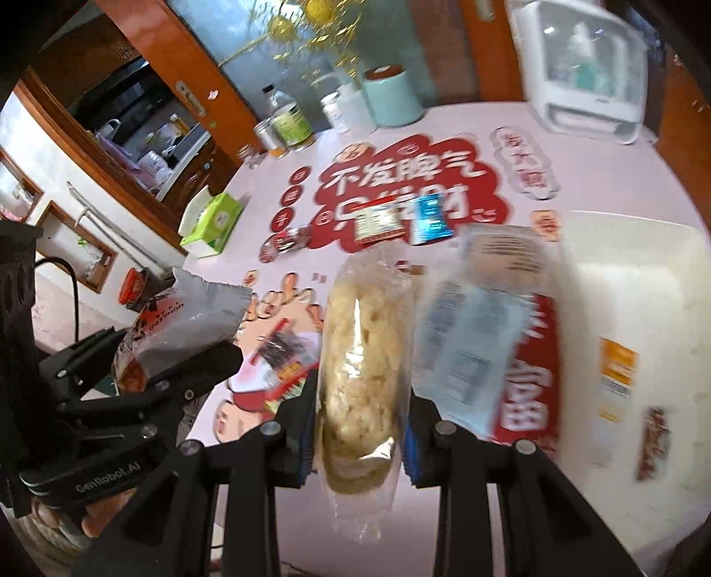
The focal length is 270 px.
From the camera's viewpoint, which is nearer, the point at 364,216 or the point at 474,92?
the point at 364,216

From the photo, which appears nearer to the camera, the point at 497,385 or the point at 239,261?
the point at 497,385

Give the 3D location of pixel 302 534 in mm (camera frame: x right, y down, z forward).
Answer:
(-62, 268, 229)

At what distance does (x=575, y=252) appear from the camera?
23.0 centimetres

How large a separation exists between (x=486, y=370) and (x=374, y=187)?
346mm

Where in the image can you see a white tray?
[630, 284]

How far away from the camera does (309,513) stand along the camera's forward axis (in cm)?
24.1

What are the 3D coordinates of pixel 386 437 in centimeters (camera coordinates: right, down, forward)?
(1.0, 4.4, 8.4)

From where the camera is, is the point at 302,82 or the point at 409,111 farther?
the point at 302,82

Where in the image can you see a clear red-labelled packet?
(287,353)

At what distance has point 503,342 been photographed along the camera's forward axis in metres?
0.221

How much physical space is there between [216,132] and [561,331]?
0.976 meters

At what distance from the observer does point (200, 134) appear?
4.224 ft

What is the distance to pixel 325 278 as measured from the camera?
1.240 ft

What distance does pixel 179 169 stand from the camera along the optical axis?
3.792 ft

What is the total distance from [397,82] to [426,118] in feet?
0.380

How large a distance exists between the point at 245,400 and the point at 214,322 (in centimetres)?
26.9

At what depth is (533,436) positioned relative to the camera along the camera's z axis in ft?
0.657

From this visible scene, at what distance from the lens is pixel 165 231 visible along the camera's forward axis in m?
1.093
